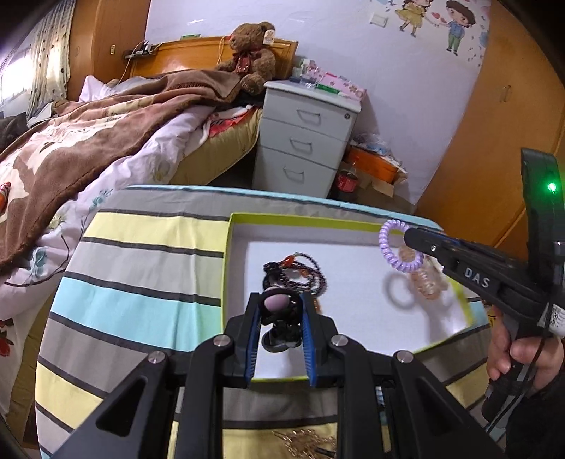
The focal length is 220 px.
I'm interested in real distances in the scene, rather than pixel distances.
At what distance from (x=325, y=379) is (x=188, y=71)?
116.2cm

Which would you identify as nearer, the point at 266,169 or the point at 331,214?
the point at 331,214

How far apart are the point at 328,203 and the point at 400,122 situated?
1156 millimetres

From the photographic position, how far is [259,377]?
14.1 cm

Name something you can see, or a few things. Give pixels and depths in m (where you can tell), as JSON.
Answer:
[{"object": "pale purple bead", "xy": [277, 302], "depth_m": 0.111}, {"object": "dark beaded necklace", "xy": [300, 273]}, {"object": "striped cloth", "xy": [141, 268], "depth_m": 0.183}, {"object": "purple coil bracelet", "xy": [392, 247]}]

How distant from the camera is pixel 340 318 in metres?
0.188

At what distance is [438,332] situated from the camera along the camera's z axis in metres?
0.191

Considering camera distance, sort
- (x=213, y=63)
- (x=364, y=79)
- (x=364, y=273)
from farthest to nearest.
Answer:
(x=213, y=63) > (x=364, y=79) > (x=364, y=273)

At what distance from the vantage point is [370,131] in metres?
1.109

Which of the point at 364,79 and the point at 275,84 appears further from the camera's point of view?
the point at 364,79

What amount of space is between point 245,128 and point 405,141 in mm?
954

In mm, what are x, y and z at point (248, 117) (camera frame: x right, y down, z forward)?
(-136, -549, 830)

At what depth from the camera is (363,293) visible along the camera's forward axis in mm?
212

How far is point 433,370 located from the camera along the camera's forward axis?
0.159m

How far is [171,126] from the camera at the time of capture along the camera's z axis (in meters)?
0.505

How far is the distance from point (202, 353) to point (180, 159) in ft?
2.005

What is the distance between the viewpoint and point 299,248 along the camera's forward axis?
0.778 feet

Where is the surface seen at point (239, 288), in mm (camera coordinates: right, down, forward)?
(-36, 41, 190)
